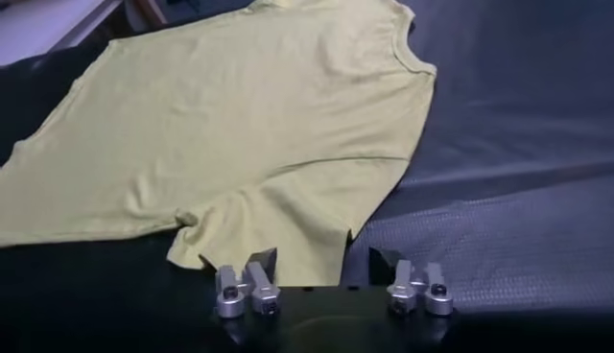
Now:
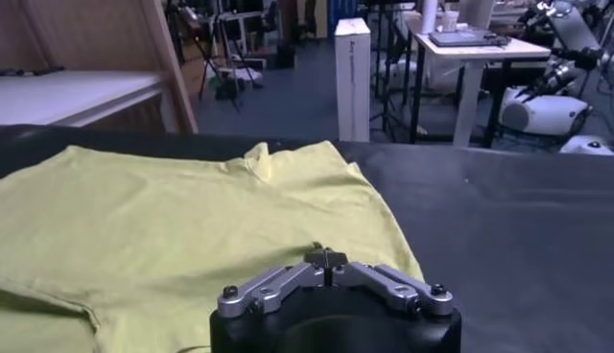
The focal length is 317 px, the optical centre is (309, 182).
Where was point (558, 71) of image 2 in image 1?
out of view
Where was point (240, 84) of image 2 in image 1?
out of view
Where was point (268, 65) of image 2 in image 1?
out of view
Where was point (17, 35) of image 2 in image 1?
out of view
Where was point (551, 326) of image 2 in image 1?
[482, 45]
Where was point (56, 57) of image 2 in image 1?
out of view
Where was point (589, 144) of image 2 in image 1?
out of view
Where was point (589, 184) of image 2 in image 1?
out of view
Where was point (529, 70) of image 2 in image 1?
out of view
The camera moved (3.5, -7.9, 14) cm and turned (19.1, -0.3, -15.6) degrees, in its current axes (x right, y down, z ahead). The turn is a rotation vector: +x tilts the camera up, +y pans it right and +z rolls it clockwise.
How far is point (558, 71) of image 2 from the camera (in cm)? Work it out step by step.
Same point in image 1: out of view, so can't triangulate
Estimated depth ≈ 158.2 cm
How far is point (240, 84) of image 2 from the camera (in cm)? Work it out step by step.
Same point in image 1: out of view, so can't triangulate
Estimated depth ≈ 413.0 cm
